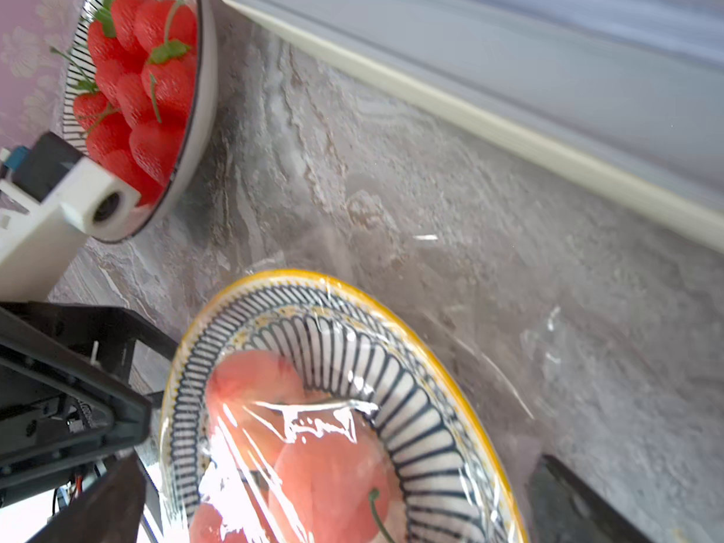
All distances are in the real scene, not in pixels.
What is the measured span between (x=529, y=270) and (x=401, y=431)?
8.0 cm

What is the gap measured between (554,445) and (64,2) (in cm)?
63.8

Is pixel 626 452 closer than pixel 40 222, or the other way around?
pixel 626 452

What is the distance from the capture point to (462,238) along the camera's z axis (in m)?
0.167

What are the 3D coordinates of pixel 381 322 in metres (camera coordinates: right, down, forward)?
(0.007, 0.018, 0.151)

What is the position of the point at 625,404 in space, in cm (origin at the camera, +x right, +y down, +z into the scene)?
(8.6, 4.0, 13.9)

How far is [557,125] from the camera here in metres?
0.097

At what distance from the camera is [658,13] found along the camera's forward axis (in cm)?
8.3

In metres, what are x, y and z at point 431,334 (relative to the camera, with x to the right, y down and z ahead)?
(0.029, 0.025, 0.176)

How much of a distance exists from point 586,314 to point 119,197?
22.7 cm

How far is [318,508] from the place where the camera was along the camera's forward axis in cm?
14.6

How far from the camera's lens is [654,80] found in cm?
8.5

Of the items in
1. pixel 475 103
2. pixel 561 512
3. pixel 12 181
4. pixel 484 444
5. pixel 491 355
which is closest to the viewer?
pixel 561 512

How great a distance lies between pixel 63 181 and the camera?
184 millimetres

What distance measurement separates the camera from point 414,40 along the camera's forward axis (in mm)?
113

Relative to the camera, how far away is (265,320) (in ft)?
0.669

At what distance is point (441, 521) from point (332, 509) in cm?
4.3

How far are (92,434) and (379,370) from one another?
0.376 feet

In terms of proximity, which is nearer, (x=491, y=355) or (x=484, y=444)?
(x=484, y=444)

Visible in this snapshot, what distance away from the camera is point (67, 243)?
199 mm

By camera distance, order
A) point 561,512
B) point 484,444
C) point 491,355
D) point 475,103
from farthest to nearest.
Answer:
point 491,355 → point 484,444 → point 475,103 → point 561,512

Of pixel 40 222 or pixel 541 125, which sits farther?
pixel 40 222

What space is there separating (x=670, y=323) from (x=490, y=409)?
2.57 inches
